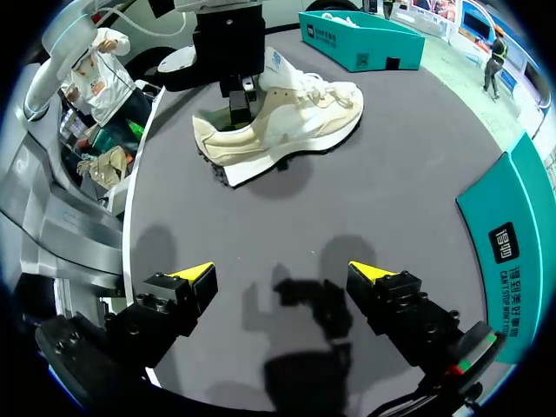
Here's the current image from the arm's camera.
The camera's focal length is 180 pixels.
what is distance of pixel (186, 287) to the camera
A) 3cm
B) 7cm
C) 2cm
B)
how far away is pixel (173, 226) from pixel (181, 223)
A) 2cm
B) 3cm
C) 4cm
A)
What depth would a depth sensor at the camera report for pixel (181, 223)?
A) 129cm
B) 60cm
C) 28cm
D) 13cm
C)
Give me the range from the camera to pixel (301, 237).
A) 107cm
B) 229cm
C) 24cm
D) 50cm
C)
